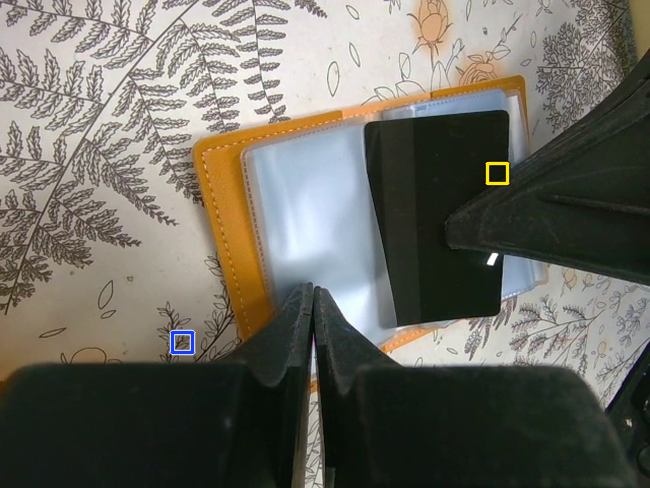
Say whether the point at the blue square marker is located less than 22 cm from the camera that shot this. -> Yes.
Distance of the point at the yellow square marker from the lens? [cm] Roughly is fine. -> 16 cm.
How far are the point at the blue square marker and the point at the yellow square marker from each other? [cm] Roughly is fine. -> 13 cm.
